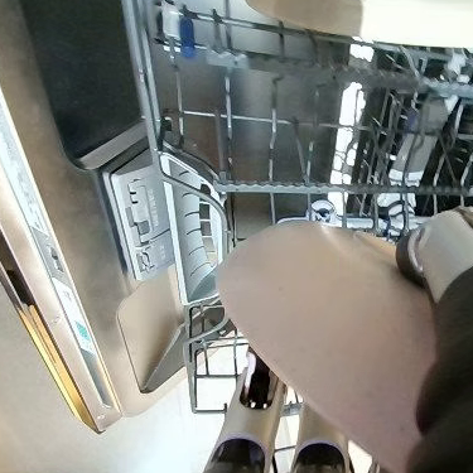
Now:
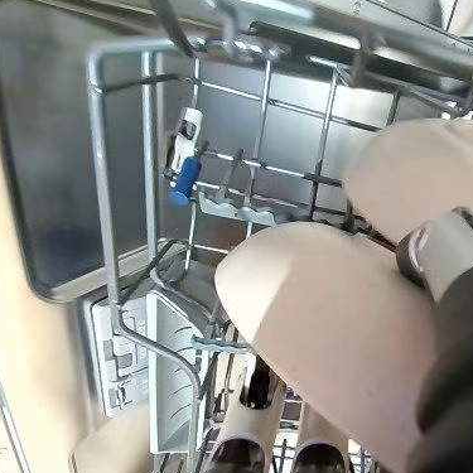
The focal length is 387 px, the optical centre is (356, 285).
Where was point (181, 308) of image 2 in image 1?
[190, 165]
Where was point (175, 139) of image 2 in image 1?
[161, 4]
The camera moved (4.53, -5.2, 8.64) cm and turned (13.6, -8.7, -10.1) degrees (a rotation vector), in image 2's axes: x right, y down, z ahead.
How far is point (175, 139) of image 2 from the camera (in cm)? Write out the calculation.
In image 1: (161, 4)
Lens distortion: small
With the camera's turn undone = (161, 4) rotated by (-13.6, 8.7, 10.1) degrees = (284, 116)
Parallax in x = 284 - 175 = 109 px
Pixels from centre = 284 - 356 = -72 px
Depth = (focal length × move right - pixels from centre × move ahead) / parallax = (387 × 4.53 - (-72) × 8.64) / 109 = (1753.11 - (-622.08)) / 109 = 2375.19 / 109 = 21.8 cm
